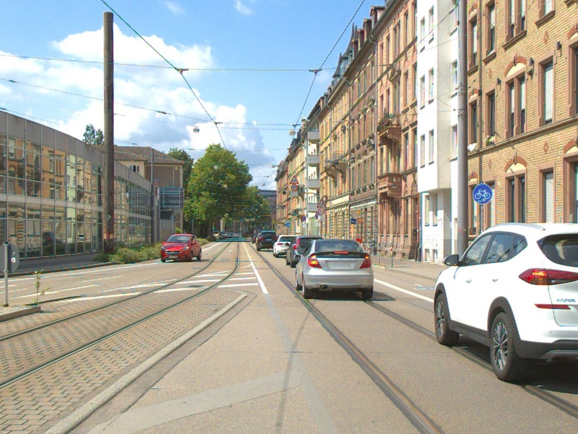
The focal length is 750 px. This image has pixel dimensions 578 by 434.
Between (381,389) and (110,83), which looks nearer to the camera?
(381,389)

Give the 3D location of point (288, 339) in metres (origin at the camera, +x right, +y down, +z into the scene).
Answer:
(-0.01, 1.74, 11.15)

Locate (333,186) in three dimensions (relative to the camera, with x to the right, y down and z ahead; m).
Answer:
(4.64, -3.05, 78.30)

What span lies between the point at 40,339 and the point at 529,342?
6906 millimetres

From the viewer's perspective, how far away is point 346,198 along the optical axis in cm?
6849

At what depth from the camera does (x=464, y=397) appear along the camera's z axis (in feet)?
23.8

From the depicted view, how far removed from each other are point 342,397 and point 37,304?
36.7ft

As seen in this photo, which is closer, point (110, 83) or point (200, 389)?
point (200, 389)

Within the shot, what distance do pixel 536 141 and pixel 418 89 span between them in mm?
13964

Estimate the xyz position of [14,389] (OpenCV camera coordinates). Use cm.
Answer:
(-275, 164, 741)

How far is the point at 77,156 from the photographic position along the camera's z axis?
47.3 metres

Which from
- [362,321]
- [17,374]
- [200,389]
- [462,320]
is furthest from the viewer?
[362,321]

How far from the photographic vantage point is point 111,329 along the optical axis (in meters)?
12.2

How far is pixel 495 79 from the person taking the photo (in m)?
28.8

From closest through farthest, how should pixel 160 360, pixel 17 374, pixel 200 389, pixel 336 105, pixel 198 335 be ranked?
1. pixel 200 389
2. pixel 17 374
3. pixel 160 360
4. pixel 198 335
5. pixel 336 105

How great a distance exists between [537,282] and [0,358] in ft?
20.8

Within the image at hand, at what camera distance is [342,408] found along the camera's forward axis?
6770mm

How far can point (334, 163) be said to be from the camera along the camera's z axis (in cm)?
6861

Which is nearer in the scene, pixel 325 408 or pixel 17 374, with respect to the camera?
pixel 325 408

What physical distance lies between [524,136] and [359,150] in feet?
117

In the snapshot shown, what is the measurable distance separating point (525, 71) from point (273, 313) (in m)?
15.2

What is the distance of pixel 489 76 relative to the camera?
29.5 m

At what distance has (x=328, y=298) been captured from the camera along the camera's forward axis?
1831cm
